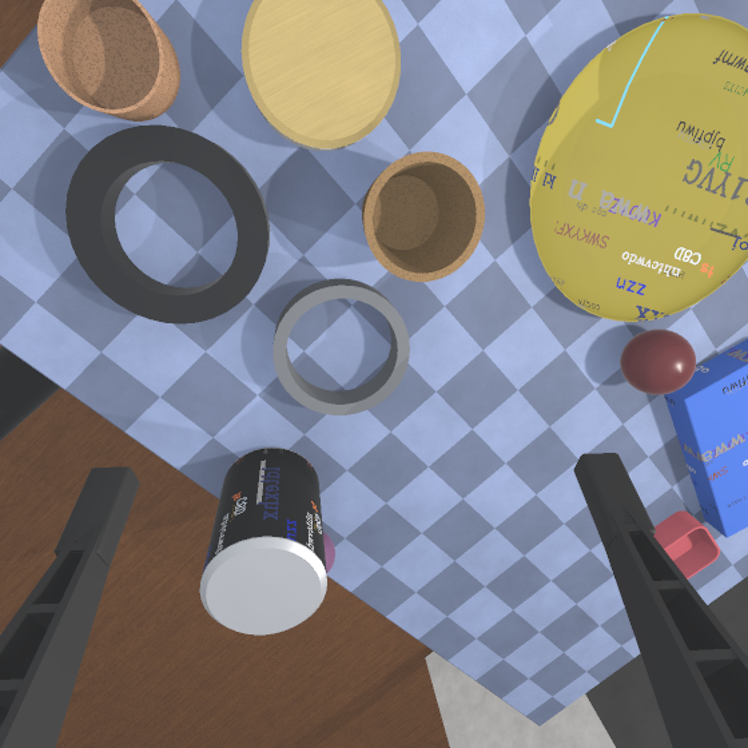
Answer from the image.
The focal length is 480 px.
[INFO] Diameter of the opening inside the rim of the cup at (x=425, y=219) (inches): 2.3
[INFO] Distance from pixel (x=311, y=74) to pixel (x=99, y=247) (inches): 6.1
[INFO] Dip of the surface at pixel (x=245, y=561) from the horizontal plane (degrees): 0
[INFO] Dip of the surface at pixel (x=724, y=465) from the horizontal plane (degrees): 0
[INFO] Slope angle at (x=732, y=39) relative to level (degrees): 29
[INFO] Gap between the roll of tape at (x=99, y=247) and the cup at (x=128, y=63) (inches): 0.2
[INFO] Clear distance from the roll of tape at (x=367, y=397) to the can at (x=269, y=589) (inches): 1.8
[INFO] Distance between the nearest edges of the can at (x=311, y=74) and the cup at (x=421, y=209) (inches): 0.8
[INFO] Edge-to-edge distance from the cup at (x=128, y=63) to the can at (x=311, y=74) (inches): 1.4
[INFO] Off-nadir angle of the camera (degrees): 23
